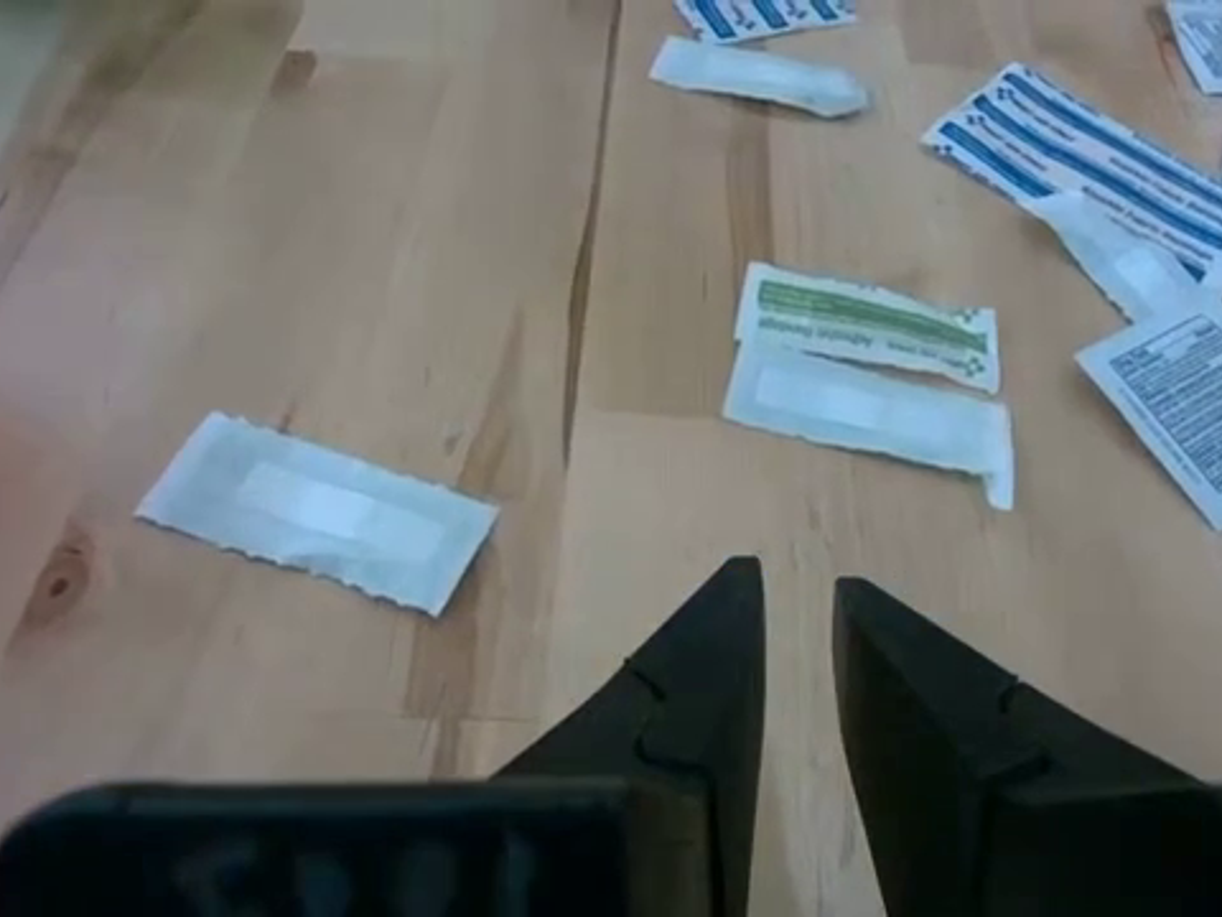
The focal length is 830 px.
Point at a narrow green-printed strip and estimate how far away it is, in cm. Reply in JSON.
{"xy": [782, 296], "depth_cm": 19.2}
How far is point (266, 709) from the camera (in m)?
0.13
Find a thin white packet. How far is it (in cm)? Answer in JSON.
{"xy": [286, 500], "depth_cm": 15.2}
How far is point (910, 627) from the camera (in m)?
0.09
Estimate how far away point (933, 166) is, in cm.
22.3
